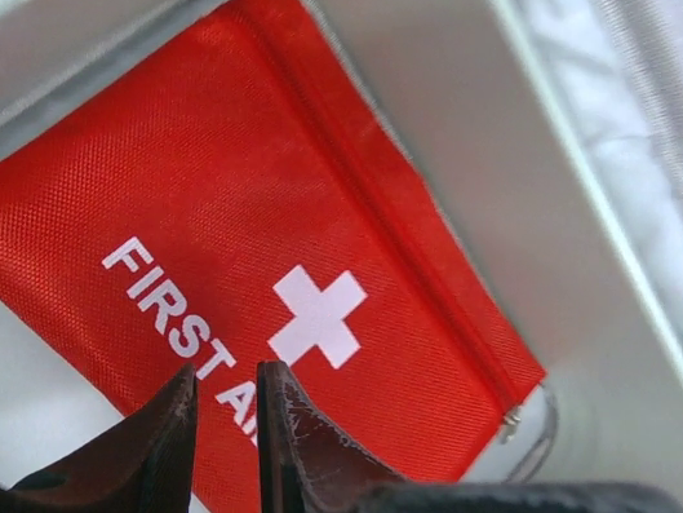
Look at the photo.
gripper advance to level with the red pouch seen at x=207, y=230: 4.6 centimetres
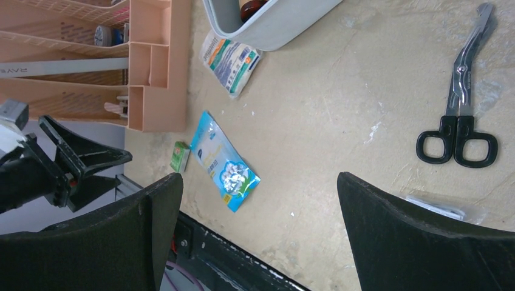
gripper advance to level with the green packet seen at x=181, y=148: 24.8 centimetres
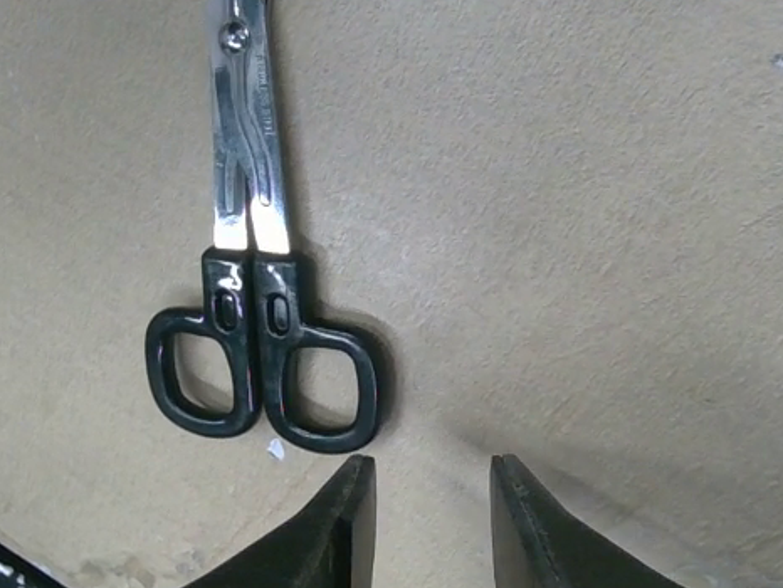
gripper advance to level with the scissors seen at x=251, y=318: 3.7 centimetres
